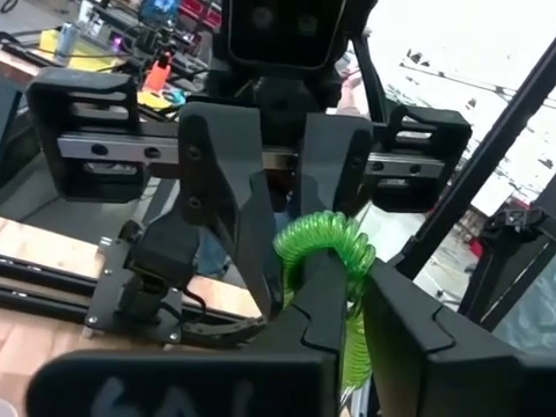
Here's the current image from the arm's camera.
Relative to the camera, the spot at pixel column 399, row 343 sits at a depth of 0.2 feet.
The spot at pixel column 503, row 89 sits 11.5 feet from the camera.
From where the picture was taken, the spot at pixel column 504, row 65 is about 11.4 feet away.
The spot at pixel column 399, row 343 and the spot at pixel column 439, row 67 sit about 13.9 feet from each other.
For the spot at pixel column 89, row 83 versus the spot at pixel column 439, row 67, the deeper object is the spot at pixel column 439, row 67.
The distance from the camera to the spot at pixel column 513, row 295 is 6.5 feet.
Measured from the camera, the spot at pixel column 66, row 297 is 1.8 feet away.
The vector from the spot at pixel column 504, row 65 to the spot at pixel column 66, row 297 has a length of 13.6 feet.
